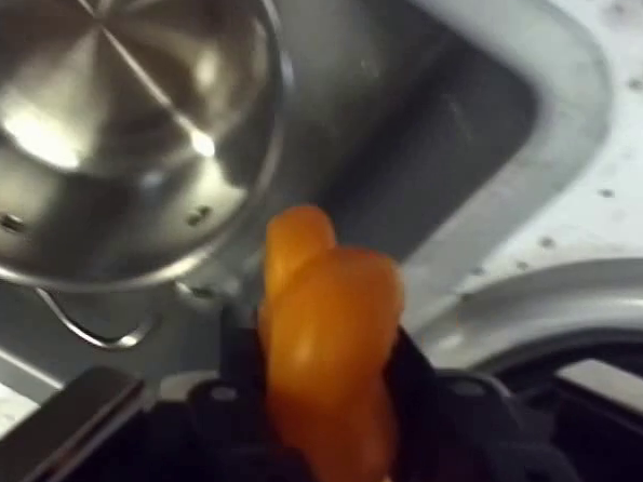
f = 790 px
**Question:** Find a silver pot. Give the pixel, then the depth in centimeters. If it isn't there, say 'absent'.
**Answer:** (x=104, y=203), 22.5 cm

